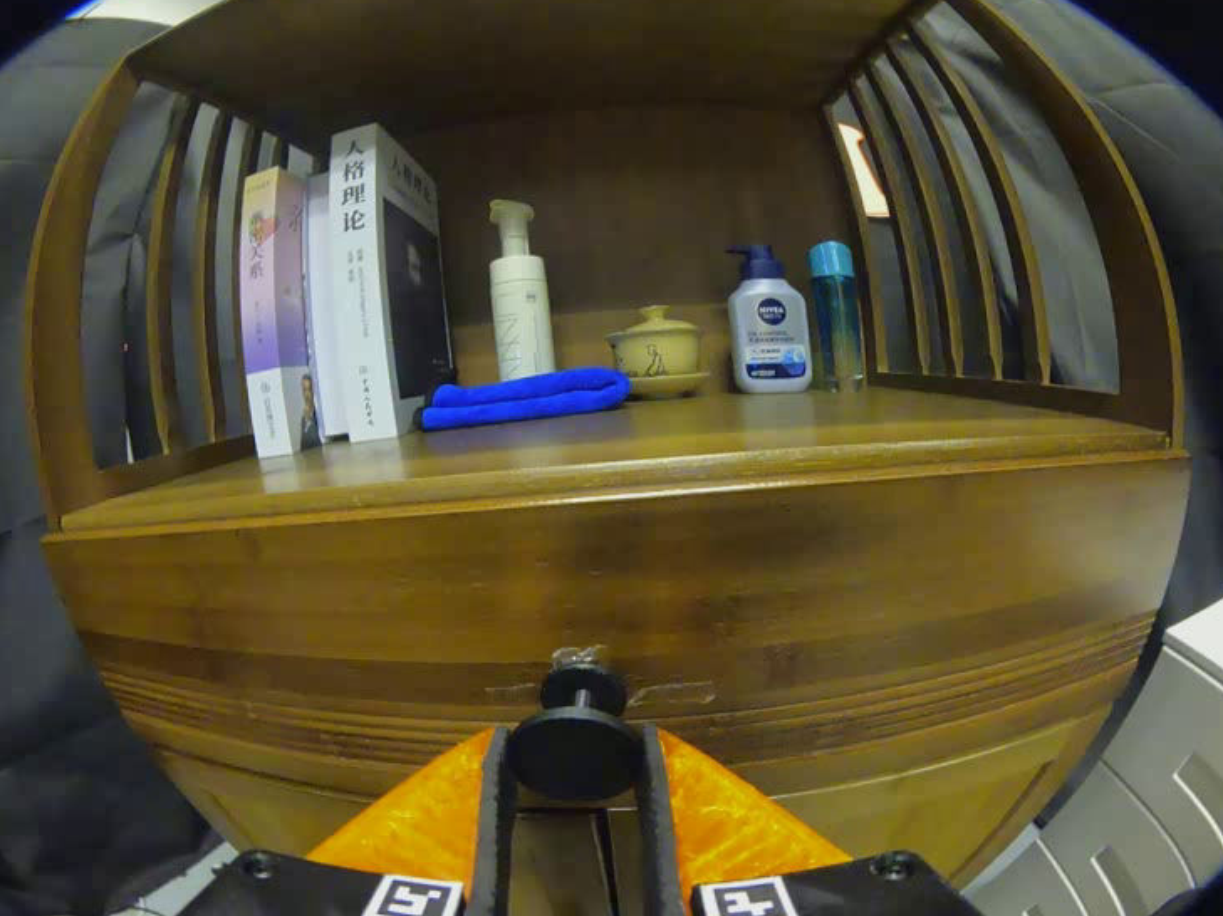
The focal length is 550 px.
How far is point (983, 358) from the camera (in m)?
0.280
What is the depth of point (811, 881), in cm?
6.1
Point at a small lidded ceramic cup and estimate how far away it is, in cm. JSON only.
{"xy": [656, 349], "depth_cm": 38.1}
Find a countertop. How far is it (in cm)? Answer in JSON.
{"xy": [777, 442], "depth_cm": 16.5}
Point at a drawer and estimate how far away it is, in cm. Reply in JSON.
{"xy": [609, 601], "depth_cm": 15.7}
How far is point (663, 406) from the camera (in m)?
0.341
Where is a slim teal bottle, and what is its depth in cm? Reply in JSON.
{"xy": [836, 312], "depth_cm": 37.2}
